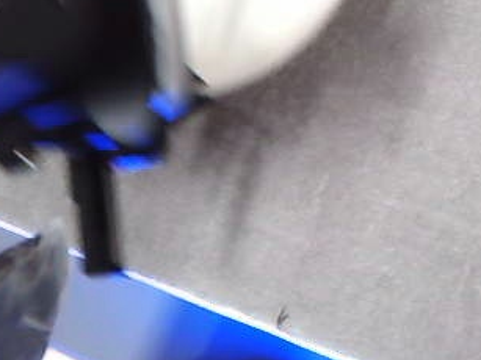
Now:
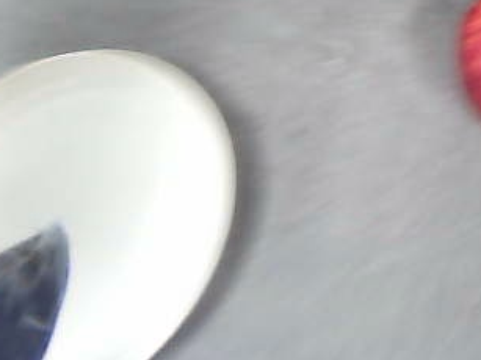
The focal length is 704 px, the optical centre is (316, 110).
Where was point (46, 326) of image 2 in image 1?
on the gripper
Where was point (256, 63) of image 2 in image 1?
out of view
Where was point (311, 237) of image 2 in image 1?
[438, 12]
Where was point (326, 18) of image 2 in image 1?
out of view
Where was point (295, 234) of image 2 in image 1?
[424, 9]
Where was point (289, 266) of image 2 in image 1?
[418, 35]
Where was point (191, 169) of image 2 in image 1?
out of view
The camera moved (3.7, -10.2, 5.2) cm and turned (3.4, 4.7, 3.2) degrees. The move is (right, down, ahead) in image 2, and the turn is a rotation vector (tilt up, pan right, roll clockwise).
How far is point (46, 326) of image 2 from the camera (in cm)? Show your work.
Match in image 1: it moves with the camera, so can't triangulate
Estimated depth ≈ 10.9 cm
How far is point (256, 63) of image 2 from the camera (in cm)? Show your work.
Match in image 1: out of view, so can't triangulate
Estimated depth ≈ 42.0 cm
